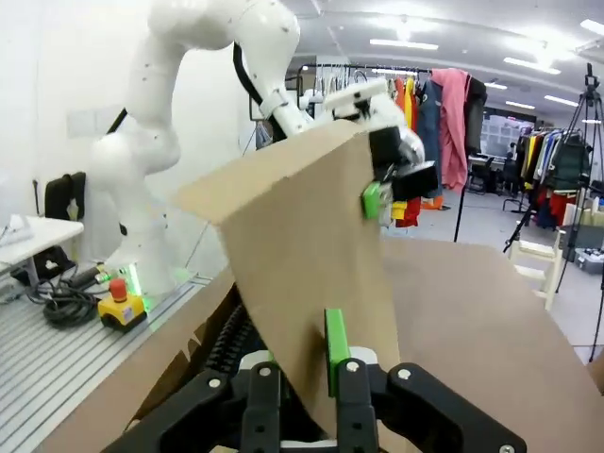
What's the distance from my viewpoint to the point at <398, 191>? 0.34 m
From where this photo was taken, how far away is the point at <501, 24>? 3.02 m
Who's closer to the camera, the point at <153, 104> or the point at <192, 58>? the point at <153, 104>
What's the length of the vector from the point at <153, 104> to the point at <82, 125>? 1.88 m
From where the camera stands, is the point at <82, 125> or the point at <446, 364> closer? the point at <446, 364>
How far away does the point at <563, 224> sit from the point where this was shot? 3.08 m
